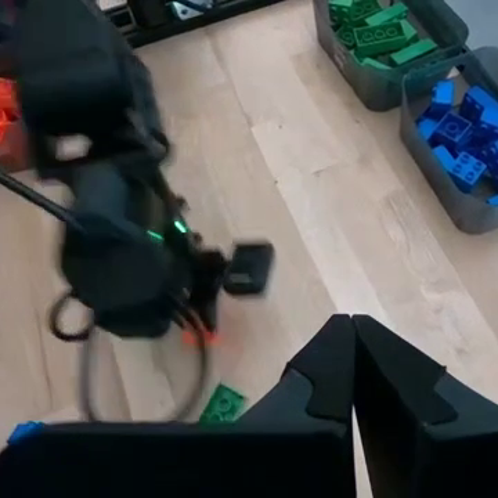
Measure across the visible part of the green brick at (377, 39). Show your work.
Actual size ≈ 6.4 cm
Opposite edges: (357, 43), (403, 36)
Size in the image = sqrt((403 - 357)^2 + (43 - 36)^2) = 47 px
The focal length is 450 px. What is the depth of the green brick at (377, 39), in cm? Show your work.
Distance from the camera = focal length * actual size / size in the image = 450 * 6.4 / 47 = 61.3 cm
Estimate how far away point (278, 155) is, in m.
0.574
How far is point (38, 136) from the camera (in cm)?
28.3
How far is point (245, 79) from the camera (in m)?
0.629
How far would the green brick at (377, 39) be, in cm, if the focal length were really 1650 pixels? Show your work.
Distance from the camera = focal length * actual size / size in the image = 1650 * 6.4 / 47 = 224.7 cm
